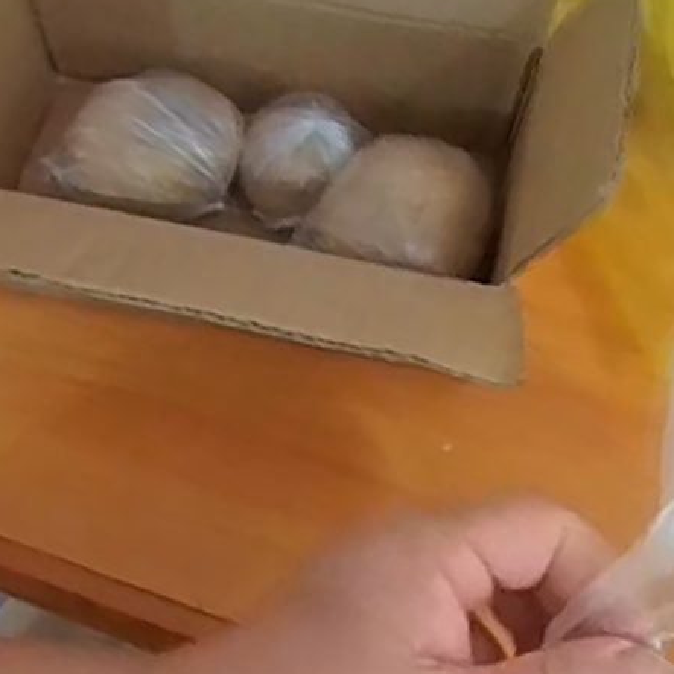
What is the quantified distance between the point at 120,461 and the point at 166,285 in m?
0.11

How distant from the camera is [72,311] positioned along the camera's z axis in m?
0.38

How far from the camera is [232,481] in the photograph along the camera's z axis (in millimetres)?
342

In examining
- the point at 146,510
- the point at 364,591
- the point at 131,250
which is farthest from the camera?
the point at 146,510

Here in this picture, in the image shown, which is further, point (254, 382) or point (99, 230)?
point (254, 382)

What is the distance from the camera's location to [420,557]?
7.69 inches

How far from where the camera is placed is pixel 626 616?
201mm

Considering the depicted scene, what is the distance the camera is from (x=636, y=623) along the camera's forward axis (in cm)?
20.0

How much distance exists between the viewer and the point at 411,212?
1.086 feet

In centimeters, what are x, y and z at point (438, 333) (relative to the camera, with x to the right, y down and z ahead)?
(2.9, -0.1, 26.9)

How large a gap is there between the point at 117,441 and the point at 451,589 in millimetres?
189

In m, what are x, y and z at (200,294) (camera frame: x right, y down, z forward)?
(-0.039, -0.012, 0.267)

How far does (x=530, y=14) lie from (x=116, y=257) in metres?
0.18

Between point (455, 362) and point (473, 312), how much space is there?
29 millimetres

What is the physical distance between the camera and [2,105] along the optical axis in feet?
1.24

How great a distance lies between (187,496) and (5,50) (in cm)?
19.0

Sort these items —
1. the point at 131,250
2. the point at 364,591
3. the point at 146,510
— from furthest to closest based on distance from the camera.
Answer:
the point at 146,510
the point at 131,250
the point at 364,591

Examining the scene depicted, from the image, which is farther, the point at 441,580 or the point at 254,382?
the point at 254,382

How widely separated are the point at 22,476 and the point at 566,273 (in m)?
0.23

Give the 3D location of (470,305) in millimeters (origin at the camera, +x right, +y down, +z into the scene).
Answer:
(41, -10, 287)

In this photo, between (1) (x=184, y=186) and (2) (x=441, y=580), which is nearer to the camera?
(2) (x=441, y=580)

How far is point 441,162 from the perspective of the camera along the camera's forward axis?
13.48 inches

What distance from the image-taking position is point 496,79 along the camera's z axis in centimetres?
37.2
